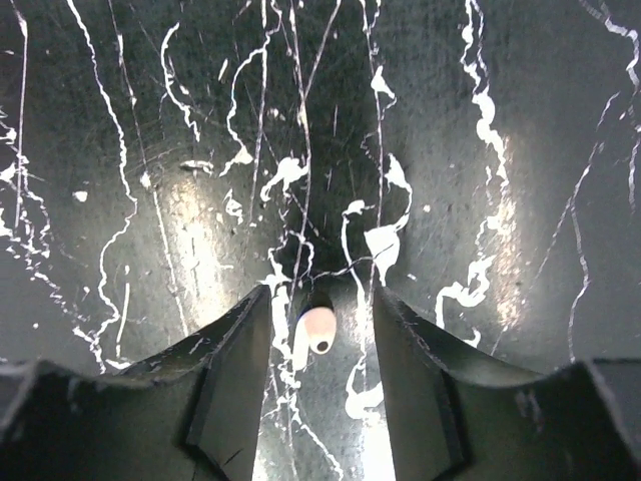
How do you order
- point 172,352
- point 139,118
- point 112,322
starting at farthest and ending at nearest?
1. point 112,322
2. point 139,118
3. point 172,352

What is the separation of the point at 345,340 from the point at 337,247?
0.043 metres

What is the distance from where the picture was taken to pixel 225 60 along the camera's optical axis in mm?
141

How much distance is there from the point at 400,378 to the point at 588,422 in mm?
65

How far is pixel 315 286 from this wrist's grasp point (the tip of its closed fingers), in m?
0.017

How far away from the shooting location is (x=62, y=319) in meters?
0.168

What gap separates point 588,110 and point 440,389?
14.0 centimetres

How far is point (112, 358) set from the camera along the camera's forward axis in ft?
0.569

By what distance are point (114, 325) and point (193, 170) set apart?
77 millimetres

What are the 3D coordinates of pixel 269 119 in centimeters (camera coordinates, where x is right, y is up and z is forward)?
(-2.0, 4.7, 14.7)

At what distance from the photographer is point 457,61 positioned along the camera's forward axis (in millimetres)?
142

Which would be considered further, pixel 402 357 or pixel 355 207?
pixel 355 207

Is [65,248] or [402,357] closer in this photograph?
[402,357]

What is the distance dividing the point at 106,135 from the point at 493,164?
0.489ft

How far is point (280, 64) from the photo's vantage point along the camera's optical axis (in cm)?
14.2

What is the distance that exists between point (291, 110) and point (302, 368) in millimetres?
110

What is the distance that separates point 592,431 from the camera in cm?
3.2

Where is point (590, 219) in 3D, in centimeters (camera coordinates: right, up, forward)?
(10.9, 1.0, 16.0)

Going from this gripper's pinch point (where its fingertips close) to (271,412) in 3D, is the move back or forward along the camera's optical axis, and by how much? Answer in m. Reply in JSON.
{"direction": "forward", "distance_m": 0.034}

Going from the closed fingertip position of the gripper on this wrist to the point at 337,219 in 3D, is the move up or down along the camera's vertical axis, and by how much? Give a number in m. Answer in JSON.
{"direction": "up", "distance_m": 0.029}

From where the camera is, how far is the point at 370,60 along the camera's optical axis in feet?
0.465

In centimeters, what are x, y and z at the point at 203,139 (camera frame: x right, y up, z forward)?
(-4.6, 4.0, 14.8)

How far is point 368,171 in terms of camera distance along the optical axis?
15.3 centimetres

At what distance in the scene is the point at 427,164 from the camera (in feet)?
0.500

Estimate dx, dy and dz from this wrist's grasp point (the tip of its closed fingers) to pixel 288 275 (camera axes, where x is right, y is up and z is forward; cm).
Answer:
(-1.3, 0.7, 1.5)

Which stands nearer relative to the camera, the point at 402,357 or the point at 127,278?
the point at 402,357

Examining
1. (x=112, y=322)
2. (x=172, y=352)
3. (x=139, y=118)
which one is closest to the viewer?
(x=172, y=352)
